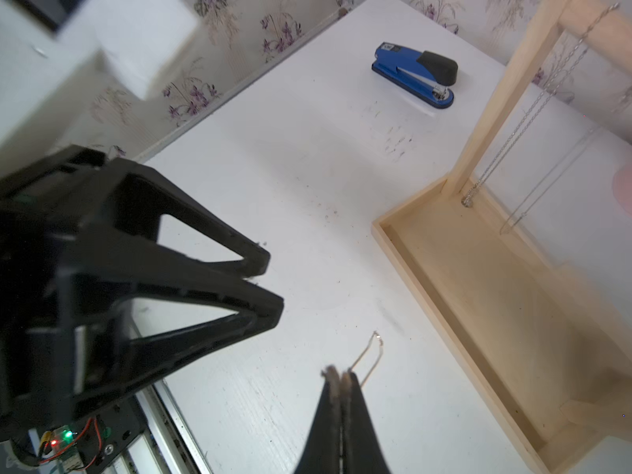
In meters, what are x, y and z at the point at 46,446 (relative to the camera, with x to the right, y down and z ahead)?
(-0.318, 0.232, 0.345)

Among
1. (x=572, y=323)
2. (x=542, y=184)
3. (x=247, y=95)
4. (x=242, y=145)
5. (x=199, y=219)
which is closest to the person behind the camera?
(x=199, y=219)

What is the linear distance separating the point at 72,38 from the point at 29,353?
83 mm

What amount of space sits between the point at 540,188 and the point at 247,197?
0.44m

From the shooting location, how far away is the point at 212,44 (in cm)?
50.3

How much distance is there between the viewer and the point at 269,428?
31.8 cm

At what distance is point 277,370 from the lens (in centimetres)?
33.7

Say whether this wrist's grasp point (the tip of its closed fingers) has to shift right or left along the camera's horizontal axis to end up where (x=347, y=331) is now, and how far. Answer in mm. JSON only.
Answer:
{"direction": "right", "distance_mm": 33}

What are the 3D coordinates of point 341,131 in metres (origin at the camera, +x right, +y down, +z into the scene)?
(0.045, -0.165, 0.443)

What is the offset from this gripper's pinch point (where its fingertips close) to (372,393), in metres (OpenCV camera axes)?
(0.059, 0.123, 0.217)

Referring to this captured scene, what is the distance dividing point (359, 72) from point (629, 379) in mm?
546

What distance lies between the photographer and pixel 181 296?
0.10 metres

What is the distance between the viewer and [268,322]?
12.8 centimetres

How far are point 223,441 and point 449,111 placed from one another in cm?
54.4

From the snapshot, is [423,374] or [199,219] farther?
[423,374]

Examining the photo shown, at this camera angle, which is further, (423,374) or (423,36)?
(423,36)

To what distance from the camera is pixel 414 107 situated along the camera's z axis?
1.440 feet

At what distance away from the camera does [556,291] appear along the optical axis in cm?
29.8

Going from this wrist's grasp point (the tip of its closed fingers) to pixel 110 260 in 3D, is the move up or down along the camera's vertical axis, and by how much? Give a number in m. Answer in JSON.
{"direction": "up", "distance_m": 0.044}

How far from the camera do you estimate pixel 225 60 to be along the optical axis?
0.54 metres

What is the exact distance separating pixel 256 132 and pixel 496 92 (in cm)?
36.2

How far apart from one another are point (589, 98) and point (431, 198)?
12.11 inches

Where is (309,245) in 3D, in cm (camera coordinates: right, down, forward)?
(-0.8, 1.1, 38.5)

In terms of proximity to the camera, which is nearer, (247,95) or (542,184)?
(542,184)

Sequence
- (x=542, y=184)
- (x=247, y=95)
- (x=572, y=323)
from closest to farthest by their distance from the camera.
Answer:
(x=572, y=323)
(x=542, y=184)
(x=247, y=95)

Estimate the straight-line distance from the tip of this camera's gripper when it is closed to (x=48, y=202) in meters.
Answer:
0.11

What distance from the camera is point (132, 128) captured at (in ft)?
1.67
